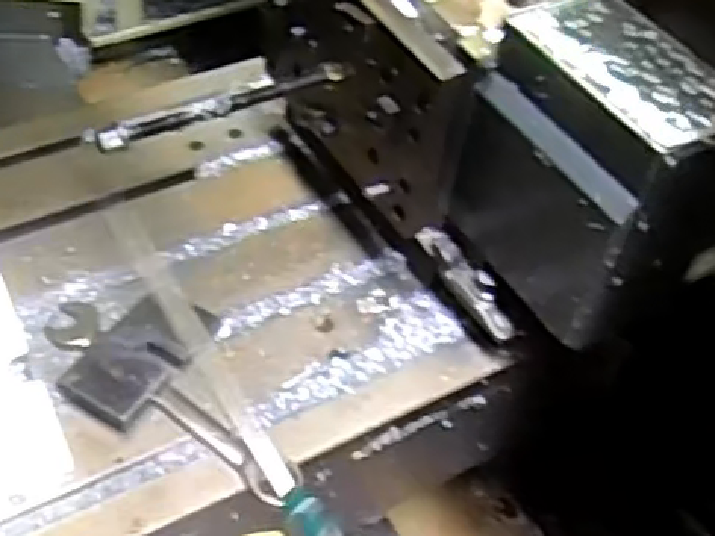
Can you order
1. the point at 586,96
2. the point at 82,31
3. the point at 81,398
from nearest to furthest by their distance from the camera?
the point at 586,96, the point at 81,398, the point at 82,31

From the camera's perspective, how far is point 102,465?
847 mm

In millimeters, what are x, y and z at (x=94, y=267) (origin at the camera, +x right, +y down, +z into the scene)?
(-269, -1, 992)

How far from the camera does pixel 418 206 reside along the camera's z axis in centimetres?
93.0

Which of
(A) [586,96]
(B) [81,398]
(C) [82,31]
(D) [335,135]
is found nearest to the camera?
(A) [586,96]

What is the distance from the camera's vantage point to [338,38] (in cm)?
93.4

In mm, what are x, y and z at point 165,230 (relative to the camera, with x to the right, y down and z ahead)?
(-206, -40, 1041)

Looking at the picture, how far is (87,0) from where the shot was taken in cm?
171.0

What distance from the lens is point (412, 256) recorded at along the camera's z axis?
3.349ft

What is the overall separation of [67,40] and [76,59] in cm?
4.1

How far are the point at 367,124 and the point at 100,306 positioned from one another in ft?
1.042

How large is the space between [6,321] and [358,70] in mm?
393

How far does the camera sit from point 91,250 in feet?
3.303

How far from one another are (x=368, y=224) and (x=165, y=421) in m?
0.322

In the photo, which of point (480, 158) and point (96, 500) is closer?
point (96, 500)

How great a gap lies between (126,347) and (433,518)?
22.55 inches

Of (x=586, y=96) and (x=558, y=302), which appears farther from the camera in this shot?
(x=558, y=302)

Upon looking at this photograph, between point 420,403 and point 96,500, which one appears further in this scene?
point 420,403

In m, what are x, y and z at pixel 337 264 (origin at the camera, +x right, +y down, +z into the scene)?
(-0.022, -0.004, 1.029)

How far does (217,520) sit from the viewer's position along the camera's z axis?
33.02 inches

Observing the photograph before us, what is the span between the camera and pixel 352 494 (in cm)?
120.6

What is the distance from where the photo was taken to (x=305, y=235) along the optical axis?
104.8 cm
